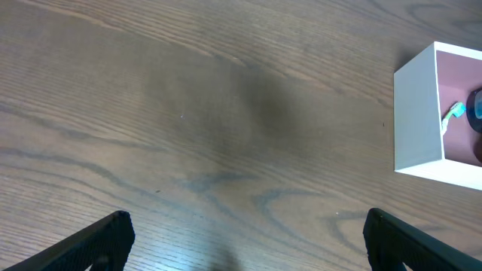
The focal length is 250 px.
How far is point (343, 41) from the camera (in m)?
0.464
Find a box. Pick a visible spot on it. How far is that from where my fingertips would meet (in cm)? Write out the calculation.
Where the fingertips would meet: at (241, 222), depth ≈ 9.5 cm
Box: at (456, 71), depth ≈ 42.3 cm
Forward = object depth - fingertip depth = 42.3 - 9.5 = 32.8 cm
Right of the fingertips ≈ 37.2 cm
Down from the fingertips ≈ -14.6 cm
Total distance = √(forward² + right² + down²) = √(32.8² + 37.2² + (-14.6)²) = 51.7 cm
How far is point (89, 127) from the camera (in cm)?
36.1
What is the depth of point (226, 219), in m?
0.347
